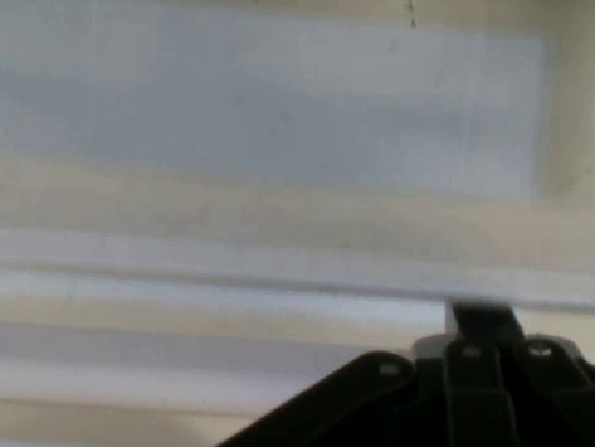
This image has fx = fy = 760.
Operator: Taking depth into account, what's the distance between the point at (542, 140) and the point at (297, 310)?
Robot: 14.7 cm.
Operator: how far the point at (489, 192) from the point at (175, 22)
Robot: 18.0 cm.
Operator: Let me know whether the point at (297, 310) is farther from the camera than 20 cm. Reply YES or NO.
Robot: YES.
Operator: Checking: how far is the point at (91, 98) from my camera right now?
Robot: 37.5 cm.
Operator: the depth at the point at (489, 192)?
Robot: 36.2 cm.
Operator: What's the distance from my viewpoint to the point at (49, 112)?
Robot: 37.2 cm.
